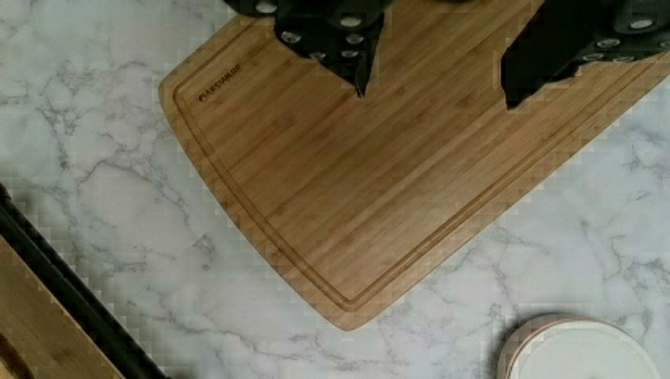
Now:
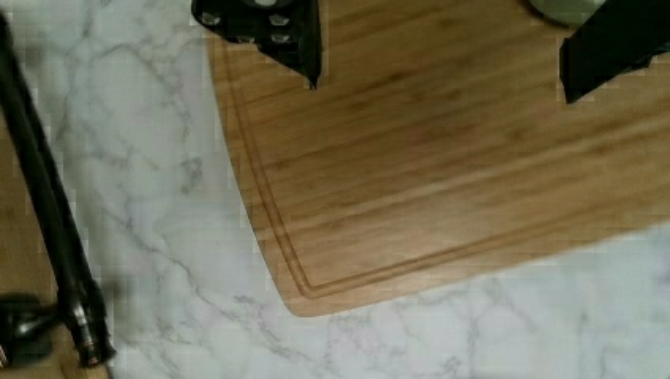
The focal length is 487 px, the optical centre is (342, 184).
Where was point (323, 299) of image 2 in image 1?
[365, 306]
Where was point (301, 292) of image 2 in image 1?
[343, 310]
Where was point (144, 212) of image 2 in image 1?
[180, 300]
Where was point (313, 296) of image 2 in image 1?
[355, 307]
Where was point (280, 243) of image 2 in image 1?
[308, 276]
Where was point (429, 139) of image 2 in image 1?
[394, 135]
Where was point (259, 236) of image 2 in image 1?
[287, 277]
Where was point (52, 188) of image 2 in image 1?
[99, 313]
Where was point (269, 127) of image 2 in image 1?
[256, 182]
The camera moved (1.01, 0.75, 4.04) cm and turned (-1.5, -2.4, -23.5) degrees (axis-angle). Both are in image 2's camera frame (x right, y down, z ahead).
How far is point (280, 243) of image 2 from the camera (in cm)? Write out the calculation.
In image 1: (308, 276)
Lens distortion: small
Without the rotation = (308, 276) rotated by (1.5, 2.4, 23.5) degrees = (297, 246)
Parallax in x = 297 − 280 = 17 px
Pixels from centre = 297 − 342 = -45 px
Depth = (focal length × move right − pixels from centre × move ahead) / parallax = (487 × 1.01 − (-45) × 4.04) / 17 = (491.87 − (-181.8)) / 17 = 673.67 / 17 = 39.6 cm
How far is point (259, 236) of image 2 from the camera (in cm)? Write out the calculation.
In image 1: (287, 277)
Lens distortion: small
Without the rotation = (287, 277) rotated by (1.5, 2.4, 23.5) degrees = (278, 239)
Parallax in x = 278 − 259 = 19 px
Pixels from centre = 278 − 342 = -64 px
Depth = (focal length × move right − pixels from centre × move ahead) / parallax = (487 × 1.01 − (-64) × 4.04) / 19 = (491.87 − (-258.56)) / 19 = 750.43 / 19 = 39.5 cm
